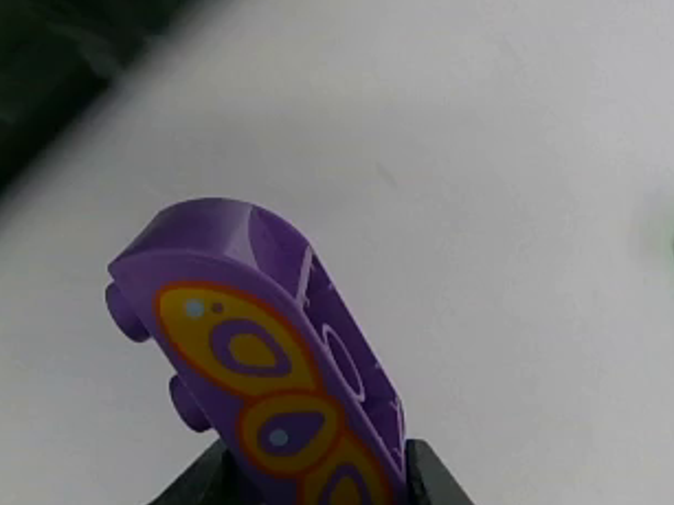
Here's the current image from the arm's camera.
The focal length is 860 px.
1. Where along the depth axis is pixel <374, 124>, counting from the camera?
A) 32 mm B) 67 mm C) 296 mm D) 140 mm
C
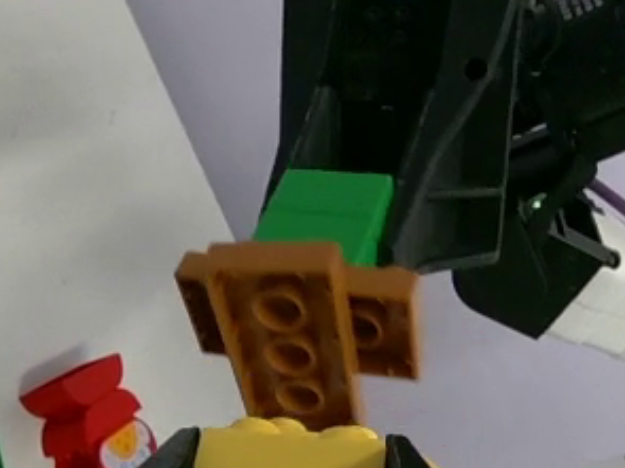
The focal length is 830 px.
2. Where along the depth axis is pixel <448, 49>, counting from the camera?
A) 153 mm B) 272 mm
B
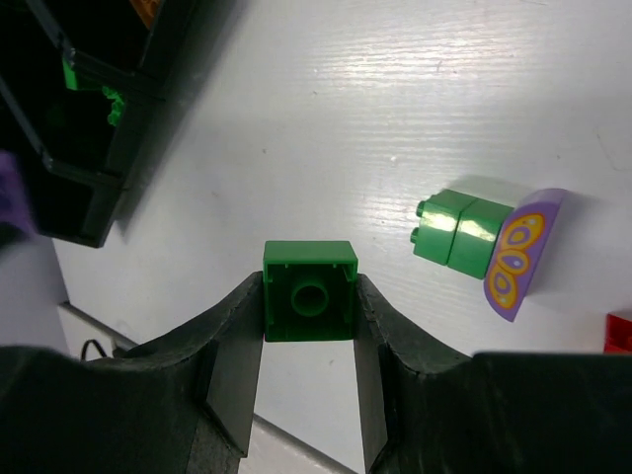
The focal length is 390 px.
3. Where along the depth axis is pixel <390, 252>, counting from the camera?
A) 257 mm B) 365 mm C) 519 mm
A
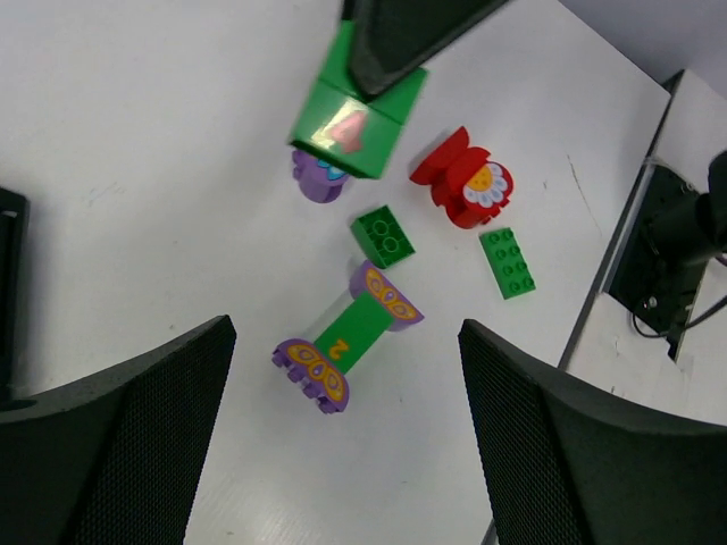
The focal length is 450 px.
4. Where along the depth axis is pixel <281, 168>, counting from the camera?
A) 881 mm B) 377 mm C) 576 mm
B
